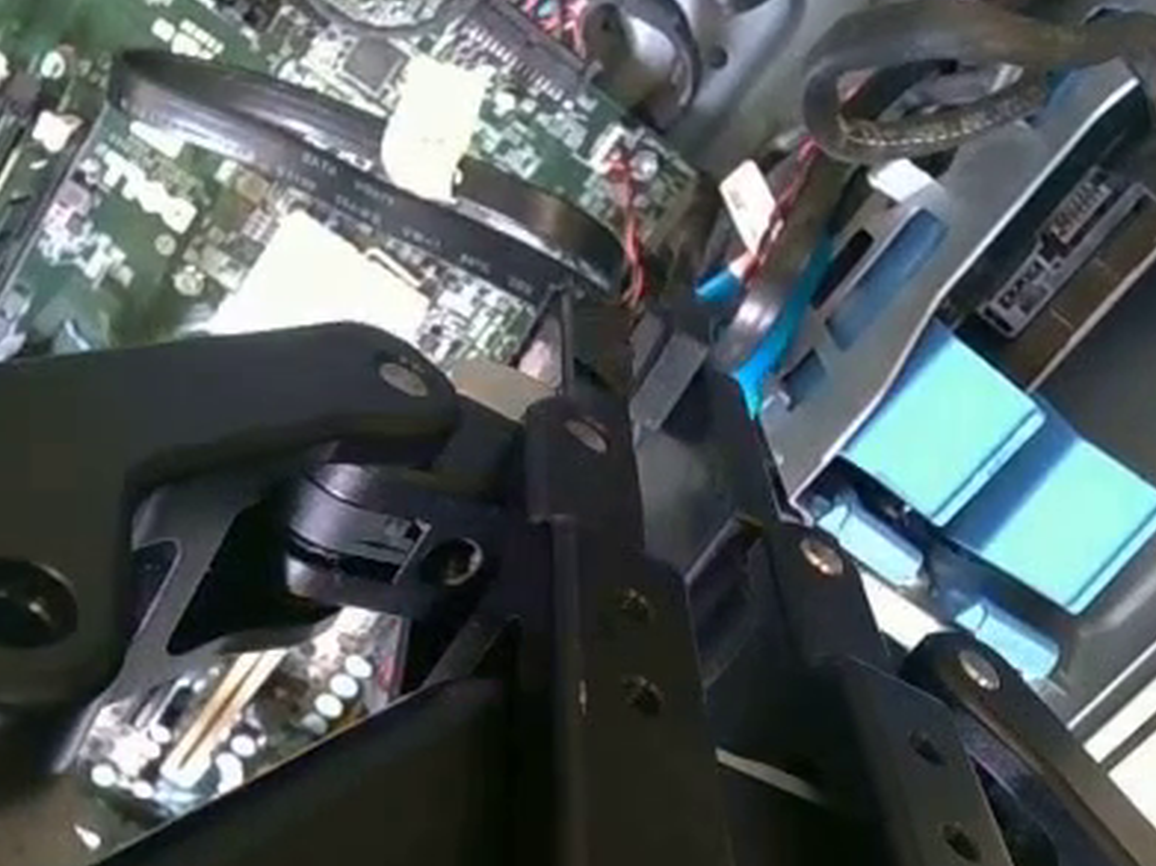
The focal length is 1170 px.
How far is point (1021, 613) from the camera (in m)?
0.205
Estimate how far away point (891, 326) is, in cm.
20.5
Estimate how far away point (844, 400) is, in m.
0.201
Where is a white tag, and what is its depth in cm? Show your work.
Pixel: (442, 96)
Edges: (394, 113), (470, 137)
Size in the image = √((470 − 394)² + (137 − 113)²) = 80 px
Physical size ≈ 1.3 cm
Distance from the camera = focal length × physical size ÷ size in the image = 1170 × 1.3 ÷ 80 = 19.0 cm
